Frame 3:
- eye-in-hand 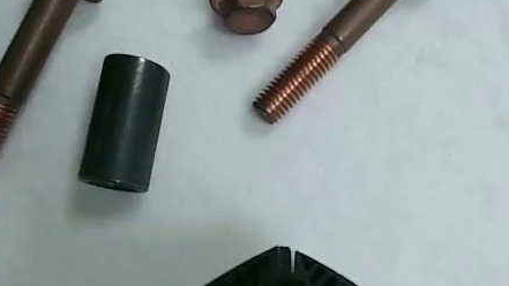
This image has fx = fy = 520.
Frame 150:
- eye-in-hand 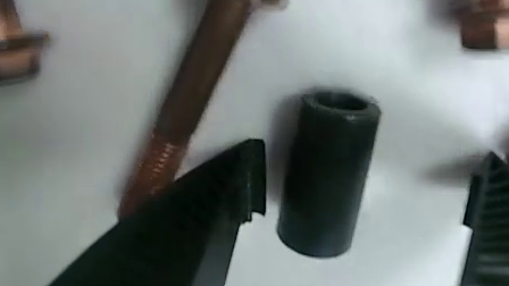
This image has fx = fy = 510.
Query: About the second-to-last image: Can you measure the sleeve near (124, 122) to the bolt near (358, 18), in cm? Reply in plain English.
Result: I get 6.8 centimetres.
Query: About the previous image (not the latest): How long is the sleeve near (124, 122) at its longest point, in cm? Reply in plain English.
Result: around 3.4 centimetres
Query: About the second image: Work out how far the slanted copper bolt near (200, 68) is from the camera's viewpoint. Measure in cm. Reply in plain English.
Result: 10.9 centimetres.
